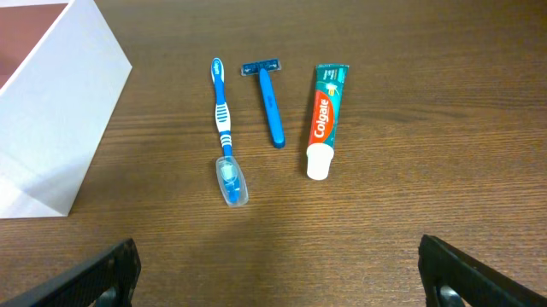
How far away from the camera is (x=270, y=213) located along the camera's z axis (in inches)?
8.35

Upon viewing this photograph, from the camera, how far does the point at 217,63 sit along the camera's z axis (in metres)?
0.306

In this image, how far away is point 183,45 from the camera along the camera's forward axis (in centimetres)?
35.1

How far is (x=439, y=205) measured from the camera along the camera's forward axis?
8.12 inches

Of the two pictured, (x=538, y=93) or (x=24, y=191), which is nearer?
(x=24, y=191)

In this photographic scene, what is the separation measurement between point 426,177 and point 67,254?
0.282m

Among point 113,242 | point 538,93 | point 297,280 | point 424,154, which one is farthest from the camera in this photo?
point 538,93

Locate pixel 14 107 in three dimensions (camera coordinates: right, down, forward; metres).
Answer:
(-0.167, -0.030, 0.179)

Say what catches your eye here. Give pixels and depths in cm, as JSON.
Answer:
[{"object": "blue toothbrush", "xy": [224, 132], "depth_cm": 25.0}, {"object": "Colgate toothpaste tube", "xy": [323, 119], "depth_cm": 23.5}, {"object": "blue razor", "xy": [269, 101], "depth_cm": 26.2}]

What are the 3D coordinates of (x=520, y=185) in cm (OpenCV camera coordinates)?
(19.1, 2.5, 21.1)

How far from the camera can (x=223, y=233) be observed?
0.206 m

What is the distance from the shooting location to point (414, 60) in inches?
11.93

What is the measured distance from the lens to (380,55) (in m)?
0.312

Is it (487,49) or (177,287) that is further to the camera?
(487,49)

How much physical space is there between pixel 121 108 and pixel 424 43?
0.347 meters

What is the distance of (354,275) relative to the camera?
0.183m

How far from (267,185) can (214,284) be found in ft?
0.270

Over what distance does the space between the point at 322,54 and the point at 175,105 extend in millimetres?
175
